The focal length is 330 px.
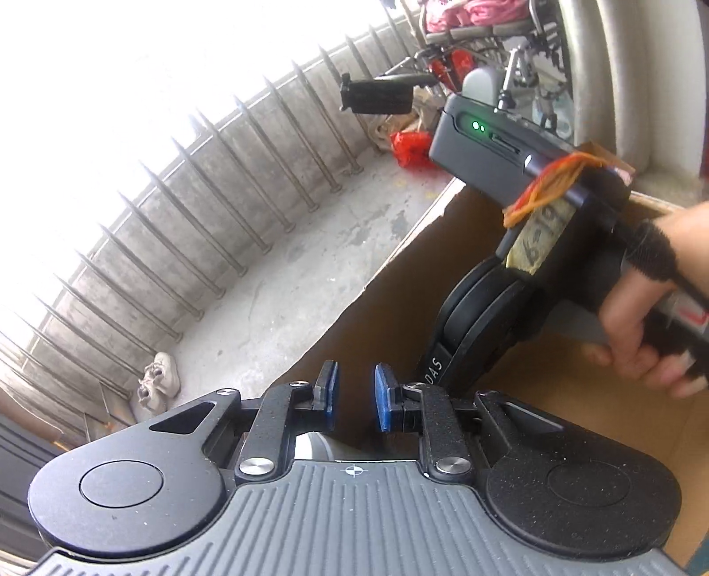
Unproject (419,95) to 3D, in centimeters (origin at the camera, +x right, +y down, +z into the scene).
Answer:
(25.9, -82.5, 119.1)

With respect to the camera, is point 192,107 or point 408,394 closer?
point 408,394

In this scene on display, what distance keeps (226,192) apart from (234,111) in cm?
32.9

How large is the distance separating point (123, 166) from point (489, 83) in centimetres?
121.6

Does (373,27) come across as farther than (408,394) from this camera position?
Yes

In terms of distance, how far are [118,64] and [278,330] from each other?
1182 mm

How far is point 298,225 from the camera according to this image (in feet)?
4.57

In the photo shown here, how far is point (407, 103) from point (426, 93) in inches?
19.01

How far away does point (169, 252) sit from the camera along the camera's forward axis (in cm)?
117.2

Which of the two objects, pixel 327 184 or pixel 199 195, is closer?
pixel 199 195

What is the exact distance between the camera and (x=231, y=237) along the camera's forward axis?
1.31 m

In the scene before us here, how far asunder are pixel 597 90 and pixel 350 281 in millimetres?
988

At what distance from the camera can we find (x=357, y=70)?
1.23 meters

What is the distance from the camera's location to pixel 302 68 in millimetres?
1127

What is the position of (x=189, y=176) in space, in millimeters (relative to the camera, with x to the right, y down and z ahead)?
(-640, -446, 1098)

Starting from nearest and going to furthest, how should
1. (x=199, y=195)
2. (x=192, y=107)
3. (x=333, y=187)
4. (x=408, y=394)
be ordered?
(x=408, y=394)
(x=192, y=107)
(x=199, y=195)
(x=333, y=187)

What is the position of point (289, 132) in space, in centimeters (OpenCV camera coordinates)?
(-28.1, -66.3, 124.0)

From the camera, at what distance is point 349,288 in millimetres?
1032

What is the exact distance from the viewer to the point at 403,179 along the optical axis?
4.145 ft

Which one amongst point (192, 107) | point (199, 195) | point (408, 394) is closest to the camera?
point (408, 394)

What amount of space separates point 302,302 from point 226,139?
703 mm

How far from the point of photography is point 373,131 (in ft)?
4.59

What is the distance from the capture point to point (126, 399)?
1184 millimetres
